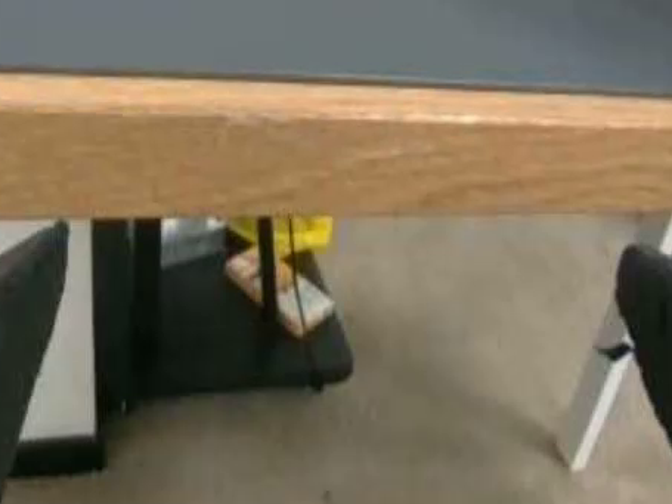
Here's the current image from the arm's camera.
3D dist the surface at (8, 136) to the surface at (213, 138): 4.4 centimeters.
3D dist the surface at (290, 321) to the surface at (624, 147): 110.5 centimeters.
measured depth of the surface at (578, 358): 149.8 centimeters.
